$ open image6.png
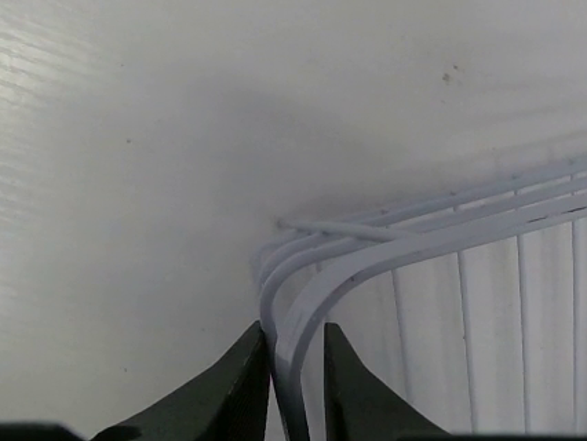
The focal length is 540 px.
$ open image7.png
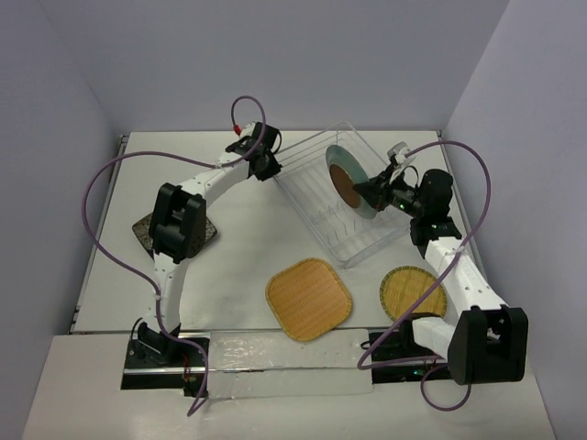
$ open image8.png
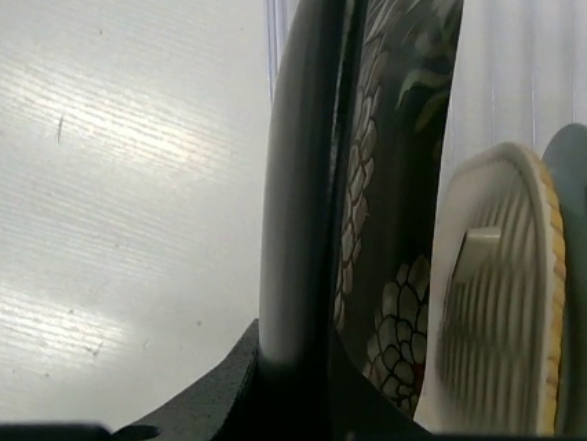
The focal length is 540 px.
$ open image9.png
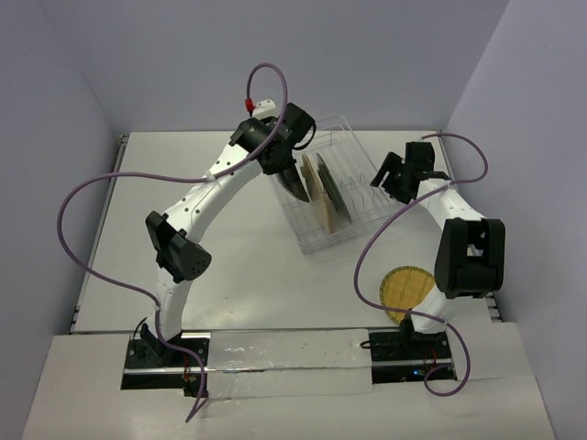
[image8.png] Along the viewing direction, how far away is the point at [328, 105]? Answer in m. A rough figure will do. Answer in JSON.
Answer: {"value_m": 0.09}
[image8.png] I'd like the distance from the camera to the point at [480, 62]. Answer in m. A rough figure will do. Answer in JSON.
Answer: {"value_m": 0.39}
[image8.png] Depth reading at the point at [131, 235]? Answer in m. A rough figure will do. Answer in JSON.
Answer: {"value_m": 0.37}
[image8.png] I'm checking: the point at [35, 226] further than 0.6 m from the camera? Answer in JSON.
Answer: {"value": false}
